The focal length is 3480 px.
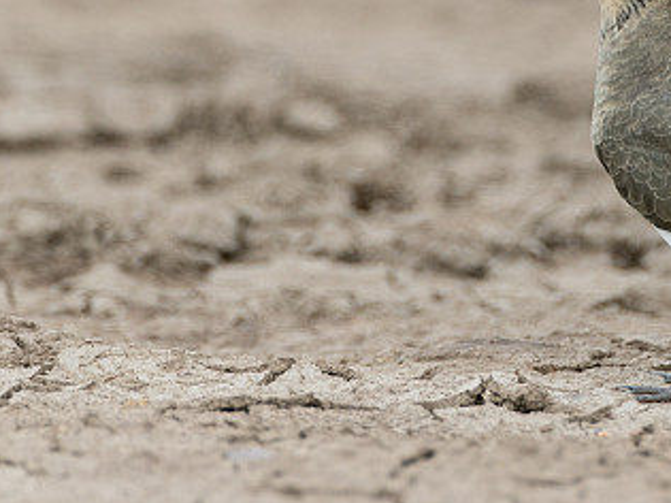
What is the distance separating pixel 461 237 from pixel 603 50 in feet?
7.58

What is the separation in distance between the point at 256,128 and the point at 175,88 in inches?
27.9

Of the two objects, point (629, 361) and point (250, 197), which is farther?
point (250, 197)

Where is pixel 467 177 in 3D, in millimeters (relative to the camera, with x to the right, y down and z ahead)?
(464, -258, 12249)

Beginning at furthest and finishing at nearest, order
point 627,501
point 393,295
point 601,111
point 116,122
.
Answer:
point 116,122, point 393,295, point 601,111, point 627,501

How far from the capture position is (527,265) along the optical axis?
35.9ft

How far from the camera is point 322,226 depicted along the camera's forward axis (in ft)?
37.1

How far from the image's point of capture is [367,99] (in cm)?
1340

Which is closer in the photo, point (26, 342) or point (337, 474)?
point (337, 474)

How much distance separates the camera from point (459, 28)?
15195mm

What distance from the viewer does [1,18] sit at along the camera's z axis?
14881 mm

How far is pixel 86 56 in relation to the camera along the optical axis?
14.1m

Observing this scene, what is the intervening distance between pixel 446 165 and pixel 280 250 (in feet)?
5.35

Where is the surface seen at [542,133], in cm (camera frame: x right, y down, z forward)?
(78, -45, 1312)

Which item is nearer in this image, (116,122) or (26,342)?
(26,342)

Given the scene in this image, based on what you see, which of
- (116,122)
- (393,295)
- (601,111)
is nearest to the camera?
(601,111)

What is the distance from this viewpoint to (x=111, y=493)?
22.6 feet

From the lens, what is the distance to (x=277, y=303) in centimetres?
1016

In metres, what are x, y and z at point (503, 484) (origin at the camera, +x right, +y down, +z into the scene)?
(0.34, 0.47, 7.06)

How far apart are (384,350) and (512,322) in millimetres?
680

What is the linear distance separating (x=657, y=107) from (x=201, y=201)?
338 cm

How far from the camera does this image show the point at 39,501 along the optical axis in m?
6.81

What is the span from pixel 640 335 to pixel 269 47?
16.7 feet
